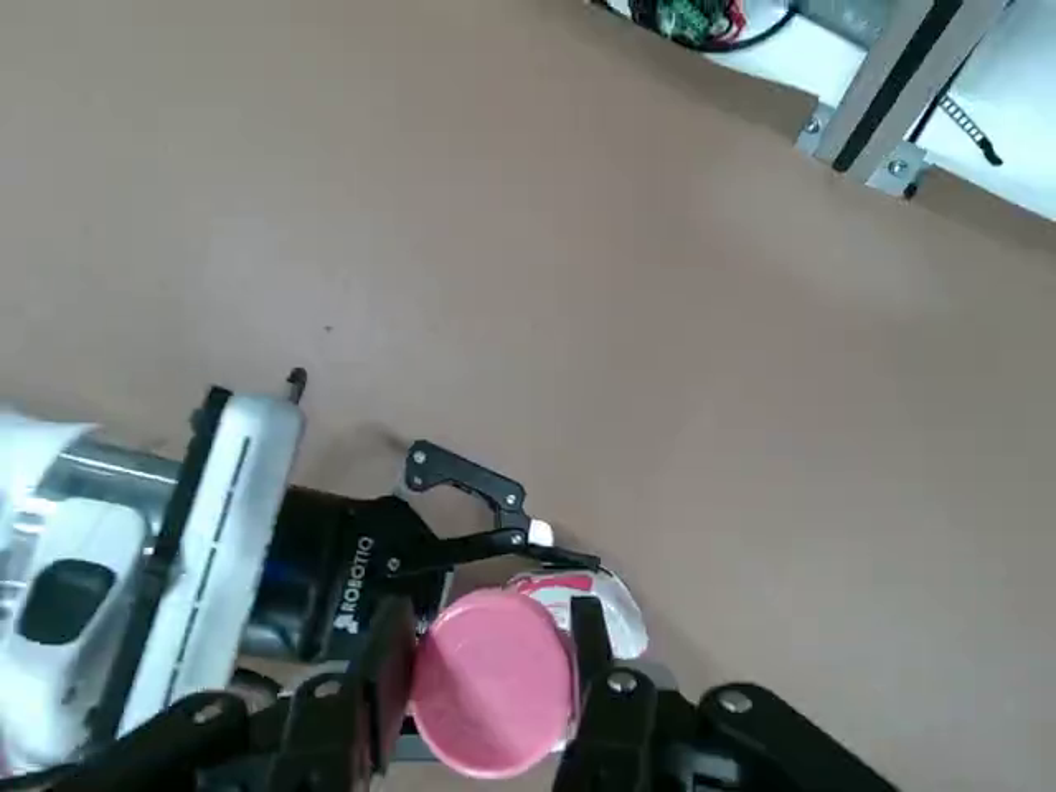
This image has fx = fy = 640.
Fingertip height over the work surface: 0.23 m
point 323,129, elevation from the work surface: 0.00 m
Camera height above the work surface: 0.39 m
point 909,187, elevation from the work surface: 0.00 m
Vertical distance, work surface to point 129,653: 0.20 m
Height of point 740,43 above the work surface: 0.02 m
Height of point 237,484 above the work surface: 0.19 m
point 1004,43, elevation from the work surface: 0.06 m
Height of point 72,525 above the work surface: 0.17 m
